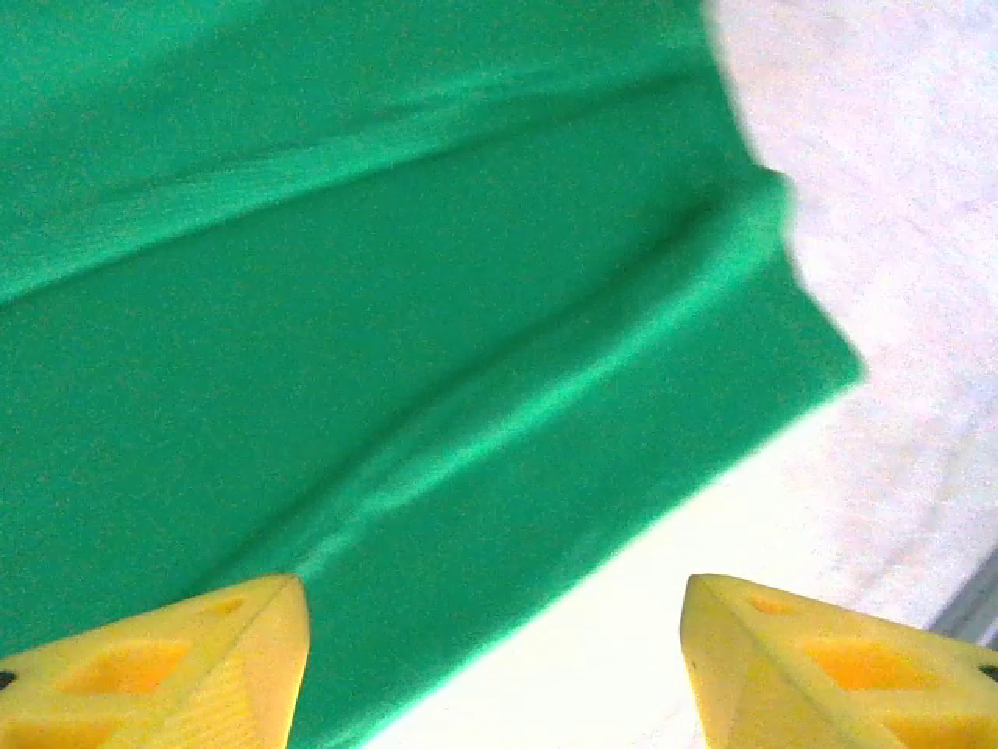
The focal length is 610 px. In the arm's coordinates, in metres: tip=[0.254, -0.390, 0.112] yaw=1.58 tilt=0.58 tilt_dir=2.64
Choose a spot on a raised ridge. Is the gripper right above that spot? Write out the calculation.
Raised ridge: pixel (513, 423)
Spot straight below the gripper: (400, 513)
Error right in the picture ≈ 0.034 m
Error up in the picture ≈ 0.025 m
Picture right, in the arm's axes = (cos(yaw), sin(yaw)) = (cos(1.58), sin(1.58)) = (-0.009, 1.000)
Picture up, in the arm's axes = (-sin(yaw), cos(yaw)) = (-1.000, -0.009)
Move = error right × picture right + error up × picture up = 0.034 × (-0.009, 1.000) + 0.025 × (-1.000, -0.009) = (-0.025, 0.034) m
New position = tip + move = (0.254, -0.390) + (-0.025, 0.034) = (0.229, -0.356) m
Distance to move = √((-0.025)² + 0.034²) = 0.042 m
Lined up (within 0.02 m)? 0.042 ≥ 0.02, so no
